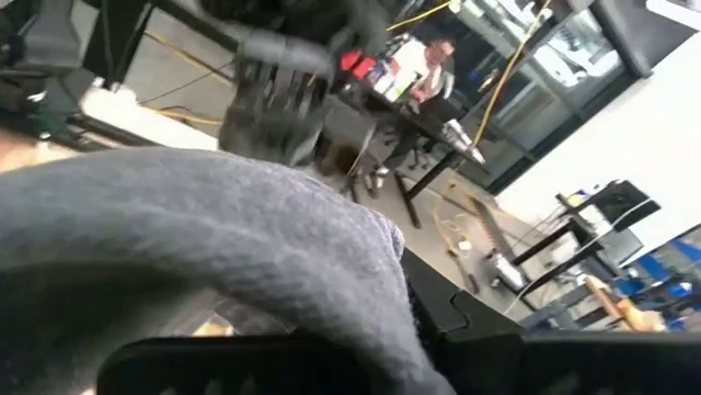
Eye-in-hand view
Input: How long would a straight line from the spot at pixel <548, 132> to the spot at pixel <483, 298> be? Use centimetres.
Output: Roughly 282.9 centimetres in a straight line.
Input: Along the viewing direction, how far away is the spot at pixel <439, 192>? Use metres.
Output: That's 4.411 metres.
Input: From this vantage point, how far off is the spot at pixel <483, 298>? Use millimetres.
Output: Looks like 3150 millimetres.
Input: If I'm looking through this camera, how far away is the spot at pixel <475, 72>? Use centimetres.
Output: Roughly 393.9 centimetres from the viewpoint.
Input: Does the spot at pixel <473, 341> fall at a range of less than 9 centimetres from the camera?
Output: yes
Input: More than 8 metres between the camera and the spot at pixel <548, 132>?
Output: no
